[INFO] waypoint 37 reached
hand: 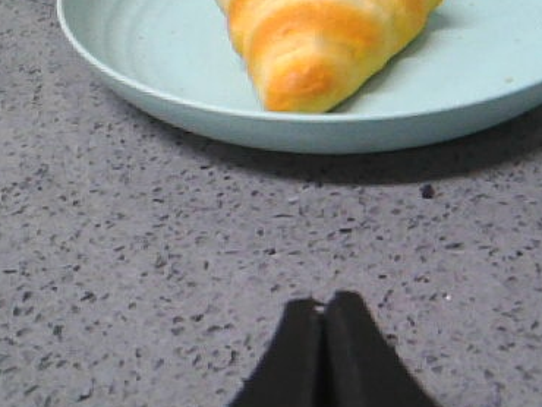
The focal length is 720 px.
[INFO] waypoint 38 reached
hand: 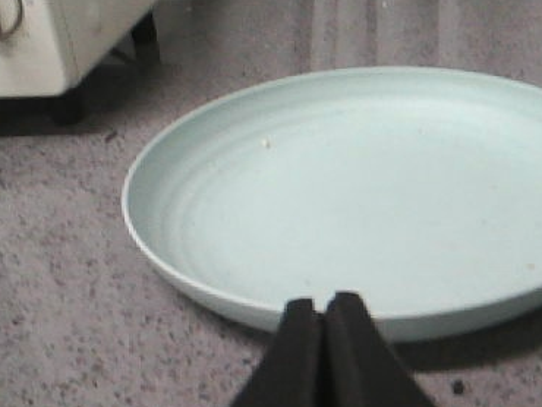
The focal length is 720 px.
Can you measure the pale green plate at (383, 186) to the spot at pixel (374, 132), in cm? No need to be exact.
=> 5 centimeters
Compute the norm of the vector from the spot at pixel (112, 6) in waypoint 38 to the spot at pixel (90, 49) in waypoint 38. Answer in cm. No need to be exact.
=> 4 centimeters
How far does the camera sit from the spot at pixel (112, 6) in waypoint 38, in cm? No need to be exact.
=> 43 centimeters
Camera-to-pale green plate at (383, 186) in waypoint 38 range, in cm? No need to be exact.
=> 32 centimeters
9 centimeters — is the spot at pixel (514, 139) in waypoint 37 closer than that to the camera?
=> No
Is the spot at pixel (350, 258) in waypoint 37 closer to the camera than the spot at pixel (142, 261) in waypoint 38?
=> Yes
